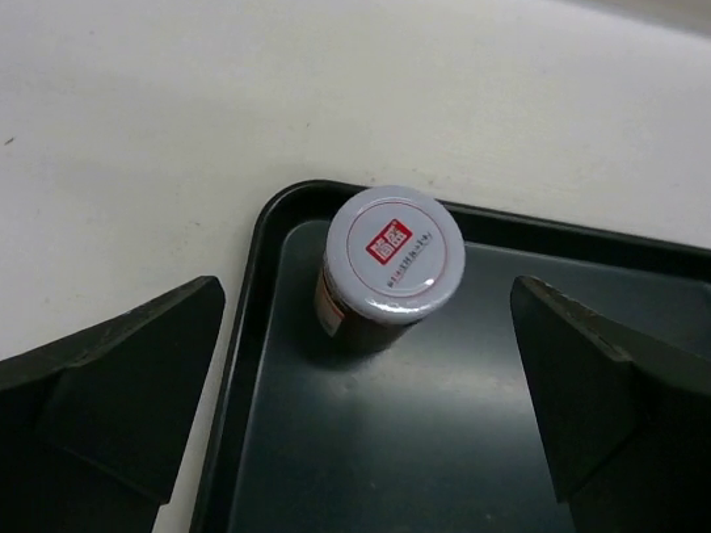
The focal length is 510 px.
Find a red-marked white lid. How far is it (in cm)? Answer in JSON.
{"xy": [395, 244], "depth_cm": 22.1}
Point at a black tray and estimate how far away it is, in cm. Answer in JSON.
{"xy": [412, 440], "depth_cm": 28.4}
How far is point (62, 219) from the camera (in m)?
0.292
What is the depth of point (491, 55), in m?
0.399
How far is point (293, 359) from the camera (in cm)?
28.8
